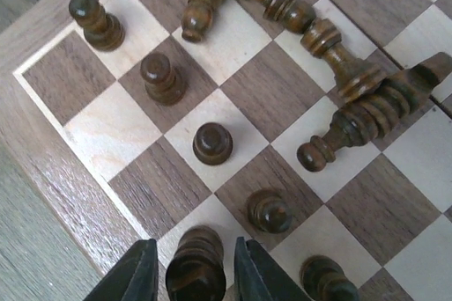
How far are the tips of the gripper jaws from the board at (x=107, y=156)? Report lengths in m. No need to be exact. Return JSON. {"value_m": 0.06}
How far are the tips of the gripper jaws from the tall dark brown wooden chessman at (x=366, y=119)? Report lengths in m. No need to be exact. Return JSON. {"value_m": 0.08}
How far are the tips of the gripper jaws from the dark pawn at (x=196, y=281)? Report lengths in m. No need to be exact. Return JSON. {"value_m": 0.01}
